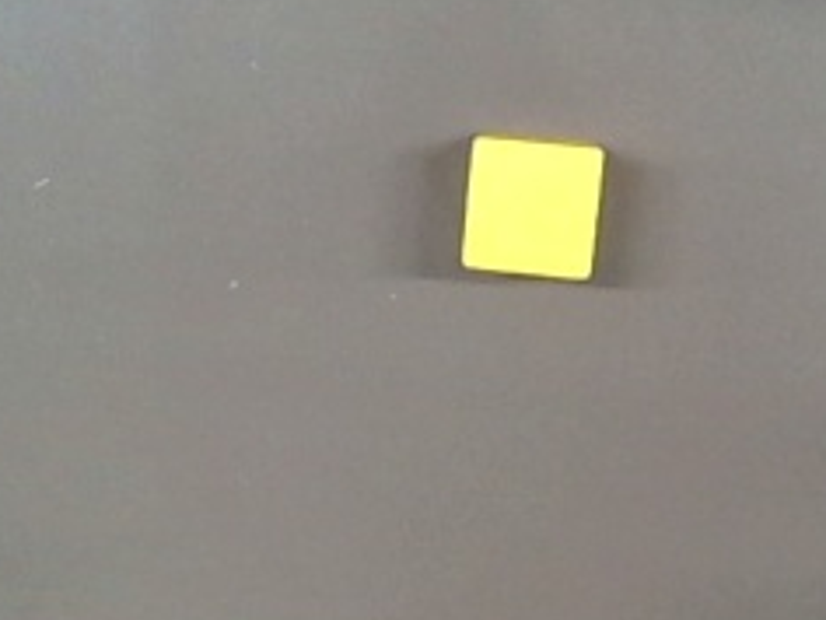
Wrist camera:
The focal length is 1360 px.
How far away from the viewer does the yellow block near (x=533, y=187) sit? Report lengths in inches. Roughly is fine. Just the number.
20
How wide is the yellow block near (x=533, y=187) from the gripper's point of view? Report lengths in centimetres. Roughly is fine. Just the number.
5
